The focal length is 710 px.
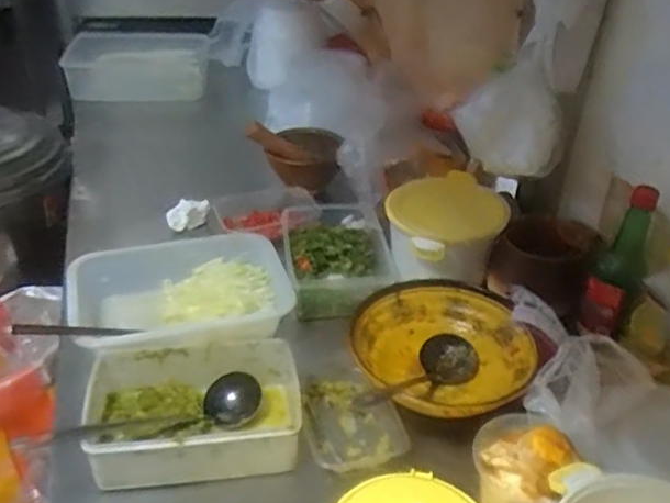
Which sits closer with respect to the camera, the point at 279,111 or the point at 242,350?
the point at 242,350

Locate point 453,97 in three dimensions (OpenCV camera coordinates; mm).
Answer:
(231, -302, 1393)

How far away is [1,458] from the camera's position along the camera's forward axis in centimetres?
114.1

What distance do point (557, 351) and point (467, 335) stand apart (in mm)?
158

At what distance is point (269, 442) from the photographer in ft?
2.529

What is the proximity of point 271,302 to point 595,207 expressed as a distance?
0.497 m

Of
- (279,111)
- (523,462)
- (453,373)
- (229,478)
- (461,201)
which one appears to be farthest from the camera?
(279,111)

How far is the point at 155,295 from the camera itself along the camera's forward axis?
109.3 cm

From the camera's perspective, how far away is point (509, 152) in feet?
3.478

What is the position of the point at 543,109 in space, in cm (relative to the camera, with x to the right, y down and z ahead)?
(29.7, -20.3, 101.6)

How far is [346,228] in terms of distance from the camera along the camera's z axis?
1219 millimetres

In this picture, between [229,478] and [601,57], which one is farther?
[601,57]

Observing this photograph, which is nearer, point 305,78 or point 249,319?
point 249,319

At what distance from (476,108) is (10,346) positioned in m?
0.924

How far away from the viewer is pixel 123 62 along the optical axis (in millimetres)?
2034

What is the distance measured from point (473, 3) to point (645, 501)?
0.868 m

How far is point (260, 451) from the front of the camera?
77.9 cm

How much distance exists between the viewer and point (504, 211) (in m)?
1.069

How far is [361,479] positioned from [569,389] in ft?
0.834

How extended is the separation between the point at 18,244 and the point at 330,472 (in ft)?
3.017

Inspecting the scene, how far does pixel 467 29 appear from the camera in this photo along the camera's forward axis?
127.9cm

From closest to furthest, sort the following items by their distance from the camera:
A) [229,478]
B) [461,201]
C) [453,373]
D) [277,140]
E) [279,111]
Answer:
[229,478] < [453,373] < [461,201] < [277,140] < [279,111]

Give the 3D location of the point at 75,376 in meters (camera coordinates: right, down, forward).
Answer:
(-0.356, 0.171, 0.974)
